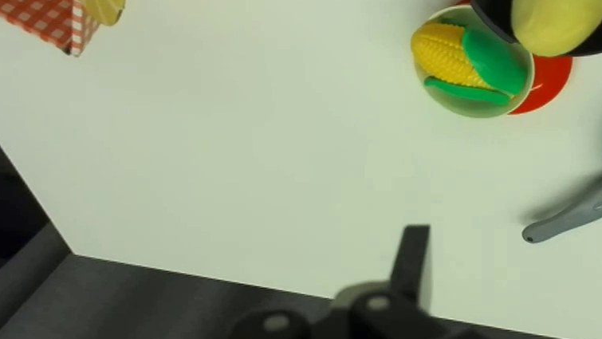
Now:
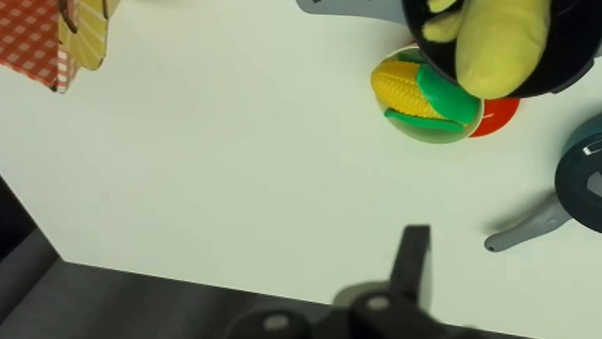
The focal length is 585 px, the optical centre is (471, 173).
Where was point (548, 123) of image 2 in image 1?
[601, 96]
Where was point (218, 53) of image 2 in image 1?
[242, 22]
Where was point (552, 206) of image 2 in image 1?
[600, 191]
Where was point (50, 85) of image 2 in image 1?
[63, 47]
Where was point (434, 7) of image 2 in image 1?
out of view
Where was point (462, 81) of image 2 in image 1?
[519, 35]
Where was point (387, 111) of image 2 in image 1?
[427, 79]
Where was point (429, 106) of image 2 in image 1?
[474, 73]
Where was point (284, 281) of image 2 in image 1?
[303, 276]
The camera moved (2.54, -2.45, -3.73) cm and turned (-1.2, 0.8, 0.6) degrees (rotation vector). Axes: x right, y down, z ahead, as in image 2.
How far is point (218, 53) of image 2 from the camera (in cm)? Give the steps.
Same point in image 1: (242, 22)
Lens distortion: small
With the camera's turn undone = (242, 22) rotated by (1.2, -0.8, -0.6) degrees = (230, 10)
Disparity in y = 10 − 53 = -43 px
Pixels from centre = 10 − 173 = -163 px
Depth = (focal length × move down − pixels from centre × move ahead) / disparity = (585 × (-2.45) − (-163) × (-3.73)) / (-43) = (-1433.25 − 607.99) / (-43) = -2041.24 / (-43) = 47.5 cm
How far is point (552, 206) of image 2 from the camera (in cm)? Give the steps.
Same point in image 1: (600, 191)
Lens distortion: small
With the camera's turn undone = (600, 191) rotated by (1.2, -0.8, -0.6) degrees = (592, 177)
Disparity in x = 592 − 552 = 40 px
Pixels from centre = 592 − 471 = 121 px
Depth = (focal length × move right − pixels from centre × move ahead) / disparity = (585 × 2.54 − 121 × (-3.73)) / 40 = (1485.9 − (-451.33)) / 40 = 1937.23 / 40 = 48.4 cm
